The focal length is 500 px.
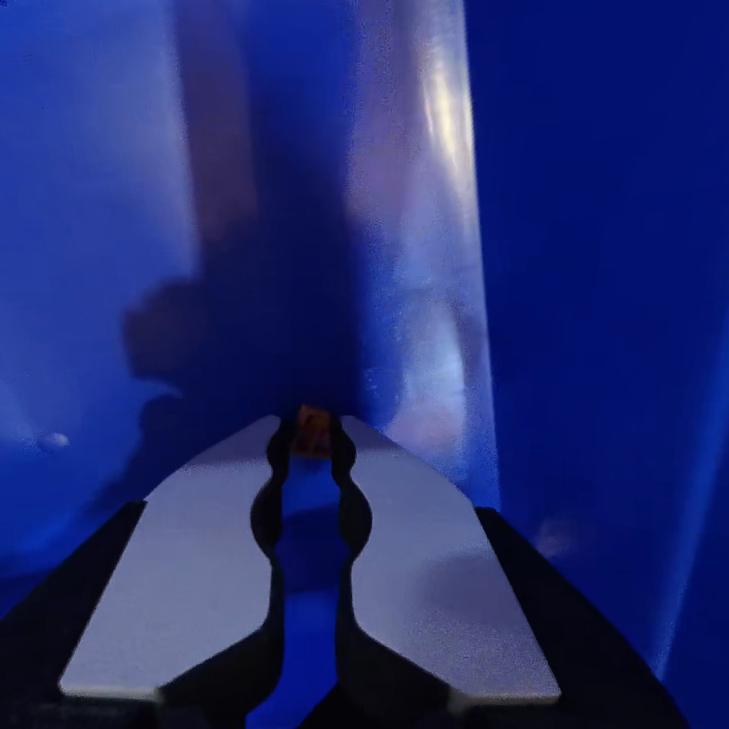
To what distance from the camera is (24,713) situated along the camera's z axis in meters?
0.049

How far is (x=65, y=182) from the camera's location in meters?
0.112

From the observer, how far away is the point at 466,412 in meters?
0.151

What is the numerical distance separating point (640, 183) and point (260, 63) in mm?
77

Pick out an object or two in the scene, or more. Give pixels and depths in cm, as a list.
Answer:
- blue bin [649,247]: 7.1 cm
- small orange-brown brick [309,426]: 13.9 cm

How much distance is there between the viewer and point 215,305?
0.421ft

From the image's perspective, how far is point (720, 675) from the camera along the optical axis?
7.3 centimetres

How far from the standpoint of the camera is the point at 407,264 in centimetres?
13.0

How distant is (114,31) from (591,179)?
3.62 inches

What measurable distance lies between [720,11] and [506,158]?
53 millimetres

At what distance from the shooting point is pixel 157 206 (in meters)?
0.117

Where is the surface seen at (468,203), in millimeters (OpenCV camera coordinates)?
(22, -34, 126)

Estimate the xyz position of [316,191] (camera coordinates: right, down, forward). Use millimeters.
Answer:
(-12, -37, 120)

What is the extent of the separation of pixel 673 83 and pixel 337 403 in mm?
101

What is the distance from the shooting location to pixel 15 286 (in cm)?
12.0
